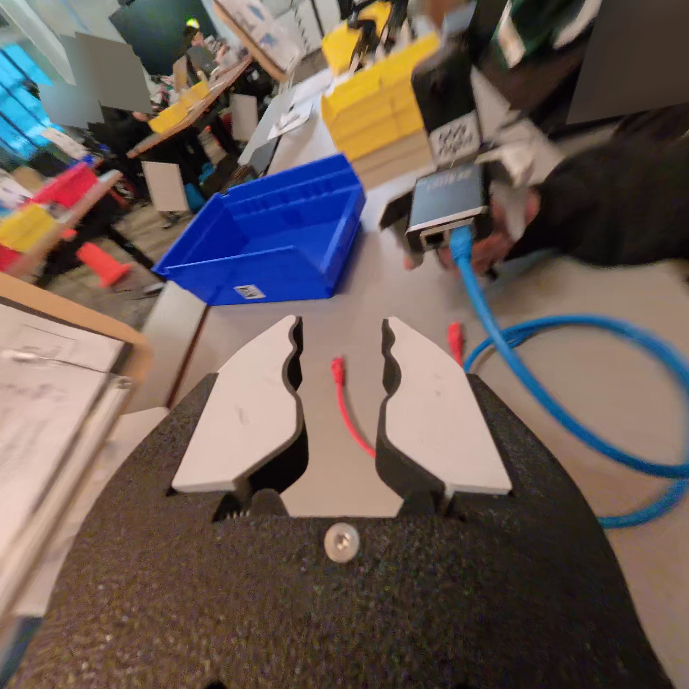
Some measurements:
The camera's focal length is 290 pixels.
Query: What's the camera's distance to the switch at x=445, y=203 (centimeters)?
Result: 19.3
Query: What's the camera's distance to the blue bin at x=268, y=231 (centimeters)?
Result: 58.2
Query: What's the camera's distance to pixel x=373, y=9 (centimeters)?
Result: 115.6
